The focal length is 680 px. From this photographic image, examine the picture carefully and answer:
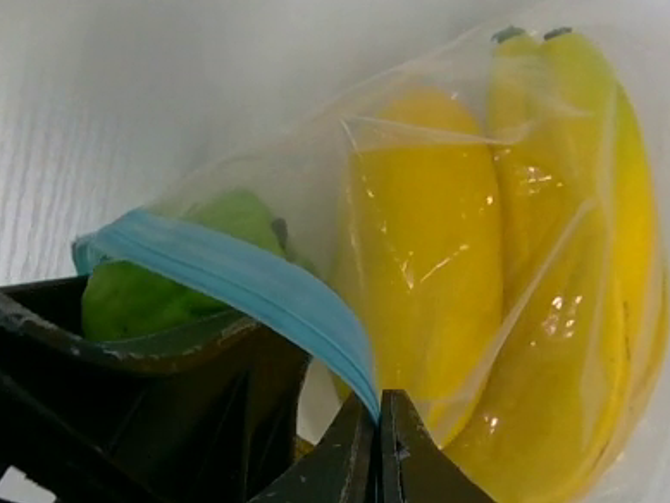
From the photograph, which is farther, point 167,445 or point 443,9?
point 443,9

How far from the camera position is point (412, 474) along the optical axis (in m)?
0.093

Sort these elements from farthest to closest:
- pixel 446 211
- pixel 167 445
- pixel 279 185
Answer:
pixel 279 185, pixel 446 211, pixel 167 445

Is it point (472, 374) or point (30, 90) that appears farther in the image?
point (30, 90)

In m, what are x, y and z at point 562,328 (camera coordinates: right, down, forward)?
(0.071, 0.024, 0.205)

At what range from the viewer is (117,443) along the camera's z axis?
109mm

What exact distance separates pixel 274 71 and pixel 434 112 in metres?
0.067

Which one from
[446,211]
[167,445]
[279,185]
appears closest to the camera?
[167,445]

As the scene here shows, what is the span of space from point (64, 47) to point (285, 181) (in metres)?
0.092

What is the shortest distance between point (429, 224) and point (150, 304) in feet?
0.263

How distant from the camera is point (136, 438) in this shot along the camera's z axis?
0.113 m

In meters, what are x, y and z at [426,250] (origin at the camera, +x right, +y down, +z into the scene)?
(0.027, 0.000, 0.195)

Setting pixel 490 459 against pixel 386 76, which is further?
pixel 386 76

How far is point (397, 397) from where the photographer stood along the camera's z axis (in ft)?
0.446

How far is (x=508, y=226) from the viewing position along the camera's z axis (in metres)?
0.206

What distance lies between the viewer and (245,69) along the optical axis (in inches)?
9.93

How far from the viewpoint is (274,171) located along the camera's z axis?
0.246 m

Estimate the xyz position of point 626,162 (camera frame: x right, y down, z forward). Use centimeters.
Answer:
(9.3, -2.9, 21.2)

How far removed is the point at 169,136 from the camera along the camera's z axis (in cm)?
25.5

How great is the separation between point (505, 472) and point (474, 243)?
7.7 cm

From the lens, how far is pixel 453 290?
0.641 feet

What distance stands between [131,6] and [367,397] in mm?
185

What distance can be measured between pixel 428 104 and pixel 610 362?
4.01 inches
